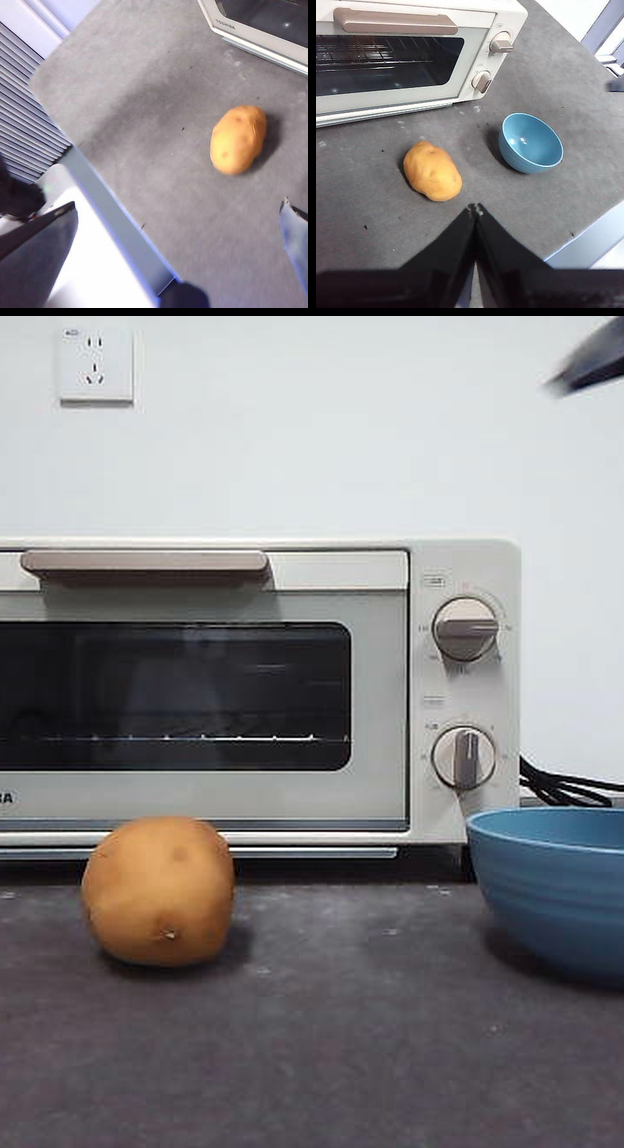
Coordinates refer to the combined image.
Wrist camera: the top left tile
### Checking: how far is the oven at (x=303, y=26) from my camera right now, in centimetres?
Approximately 32 cm.

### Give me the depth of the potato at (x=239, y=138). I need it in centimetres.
Approximately 35 cm.

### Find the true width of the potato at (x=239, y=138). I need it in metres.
Approximately 0.07 m.

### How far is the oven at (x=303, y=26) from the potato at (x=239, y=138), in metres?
Approximately 0.14 m.

